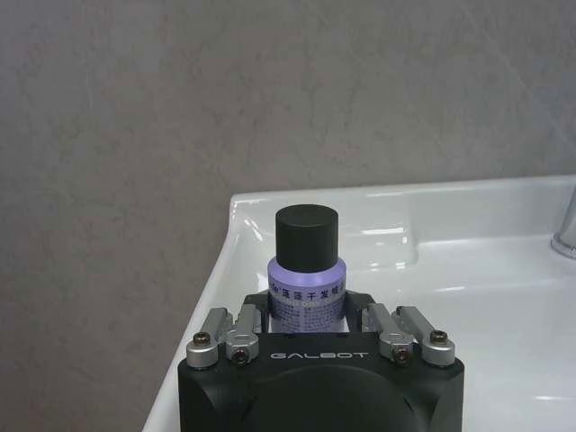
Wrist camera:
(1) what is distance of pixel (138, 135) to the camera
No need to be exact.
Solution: It's roughly 42 centimeters from the lens.
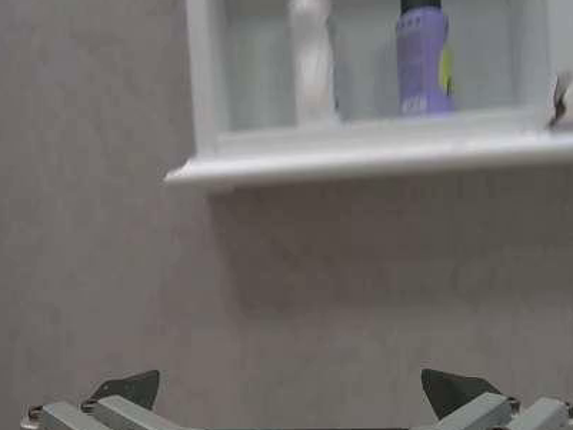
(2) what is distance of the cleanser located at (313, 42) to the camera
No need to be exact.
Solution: It's roughly 49 centimeters from the lens.
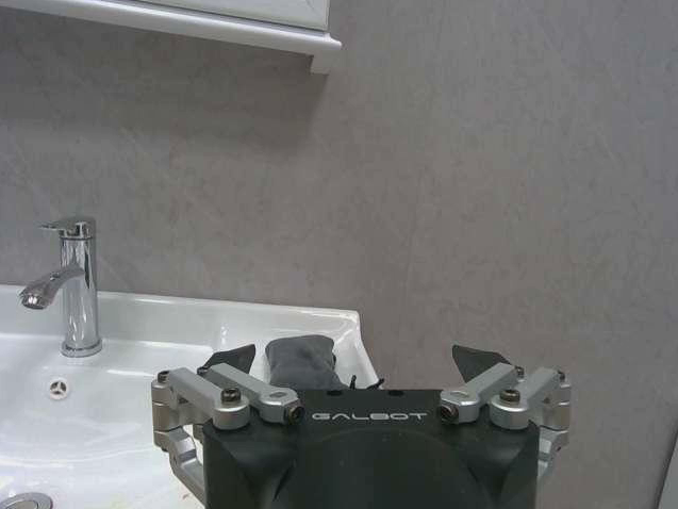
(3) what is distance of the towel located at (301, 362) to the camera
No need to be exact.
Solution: It's roughly 53 centimeters from the lens.
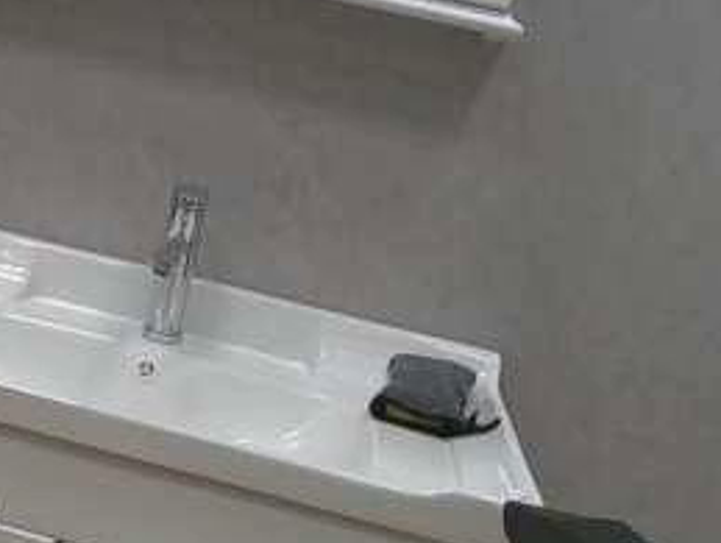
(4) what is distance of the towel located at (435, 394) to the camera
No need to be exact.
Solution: It's roughly 122 centimeters from the lens.
